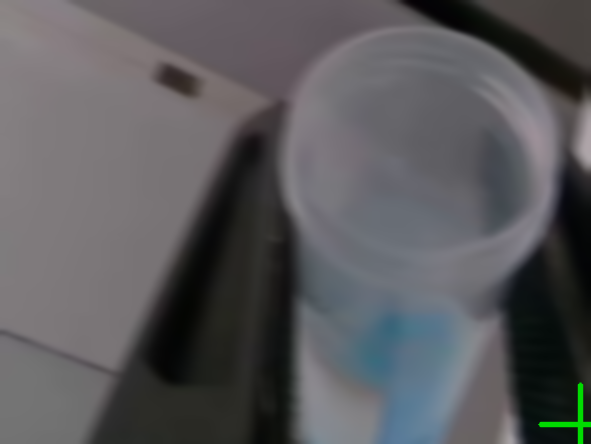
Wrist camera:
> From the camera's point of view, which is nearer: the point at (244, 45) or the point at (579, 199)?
point at (579, 199)
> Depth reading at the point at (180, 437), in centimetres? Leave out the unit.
7.4
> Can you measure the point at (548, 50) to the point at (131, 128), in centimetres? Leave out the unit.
102.9
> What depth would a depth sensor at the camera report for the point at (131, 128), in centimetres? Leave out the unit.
81.4
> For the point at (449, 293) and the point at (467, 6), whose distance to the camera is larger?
point at (467, 6)
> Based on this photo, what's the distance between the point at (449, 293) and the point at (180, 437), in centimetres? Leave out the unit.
3.7
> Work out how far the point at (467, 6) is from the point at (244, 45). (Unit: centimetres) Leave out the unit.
67.1
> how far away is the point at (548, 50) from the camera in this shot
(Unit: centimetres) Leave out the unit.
155.1
